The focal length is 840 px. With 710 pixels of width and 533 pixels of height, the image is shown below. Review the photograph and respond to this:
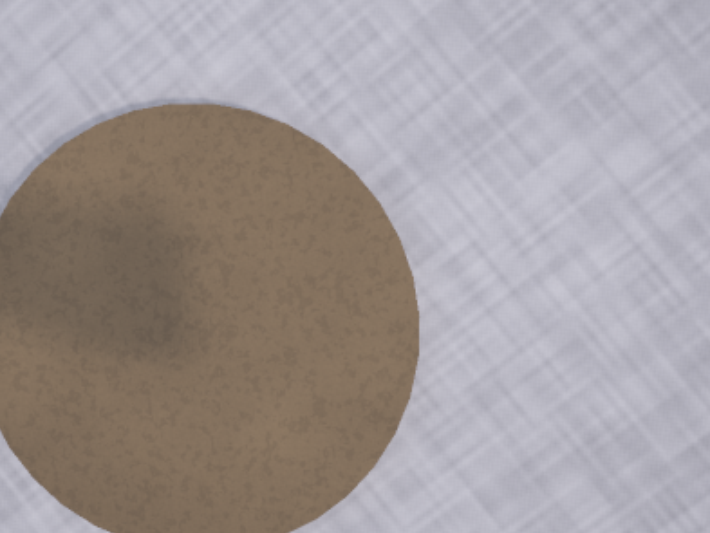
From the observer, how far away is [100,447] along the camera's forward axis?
0.622 feet

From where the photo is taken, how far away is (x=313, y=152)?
187mm

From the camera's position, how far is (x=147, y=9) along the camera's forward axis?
18.6 cm

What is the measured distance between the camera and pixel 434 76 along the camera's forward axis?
191 millimetres

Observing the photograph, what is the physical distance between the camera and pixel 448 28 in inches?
7.51

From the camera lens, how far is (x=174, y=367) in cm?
18.9

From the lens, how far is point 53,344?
0.614ft

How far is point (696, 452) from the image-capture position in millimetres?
201

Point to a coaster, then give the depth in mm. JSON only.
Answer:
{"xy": [196, 327], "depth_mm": 189}
